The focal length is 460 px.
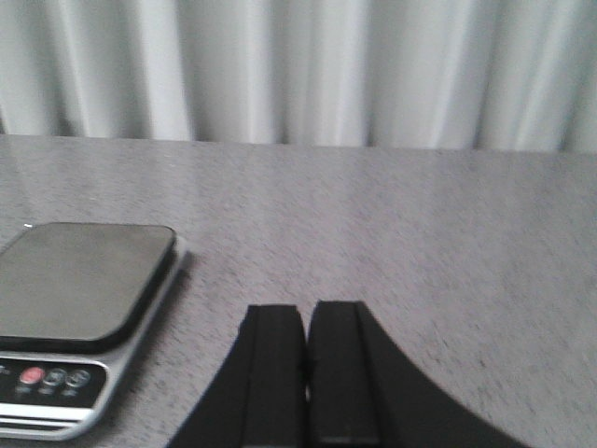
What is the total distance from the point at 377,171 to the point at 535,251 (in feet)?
0.735

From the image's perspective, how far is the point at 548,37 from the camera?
0.612 metres

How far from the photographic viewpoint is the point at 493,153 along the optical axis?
656mm

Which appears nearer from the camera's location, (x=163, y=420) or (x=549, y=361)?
(x=163, y=420)

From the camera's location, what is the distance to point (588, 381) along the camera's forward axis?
1.015 feet

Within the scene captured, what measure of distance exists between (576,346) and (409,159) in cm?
35.3

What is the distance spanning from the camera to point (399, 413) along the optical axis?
0.070m

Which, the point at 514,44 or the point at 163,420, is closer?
the point at 163,420

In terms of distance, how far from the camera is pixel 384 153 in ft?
2.159

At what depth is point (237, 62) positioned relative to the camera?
2.196 ft

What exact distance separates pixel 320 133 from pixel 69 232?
1.334ft

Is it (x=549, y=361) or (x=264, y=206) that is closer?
(x=549, y=361)

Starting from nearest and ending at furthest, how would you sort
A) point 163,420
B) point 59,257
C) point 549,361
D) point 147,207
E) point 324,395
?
point 324,395
point 163,420
point 549,361
point 59,257
point 147,207

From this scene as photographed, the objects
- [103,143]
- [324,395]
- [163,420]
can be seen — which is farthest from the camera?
[103,143]

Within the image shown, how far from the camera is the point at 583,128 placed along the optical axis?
67.1 centimetres

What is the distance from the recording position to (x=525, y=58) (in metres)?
0.635

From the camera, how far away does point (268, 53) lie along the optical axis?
2.090 feet

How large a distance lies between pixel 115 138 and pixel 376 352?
707mm

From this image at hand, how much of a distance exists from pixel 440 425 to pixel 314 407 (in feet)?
0.069

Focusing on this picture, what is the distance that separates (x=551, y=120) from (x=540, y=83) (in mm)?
58

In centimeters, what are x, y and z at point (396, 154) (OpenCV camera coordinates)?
(14.5, -8.4, 65.8)

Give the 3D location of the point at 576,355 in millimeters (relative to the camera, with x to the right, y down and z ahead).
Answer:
(200, 101, 330)

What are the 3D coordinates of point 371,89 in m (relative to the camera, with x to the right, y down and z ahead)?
(0.110, -0.179, 0.664)
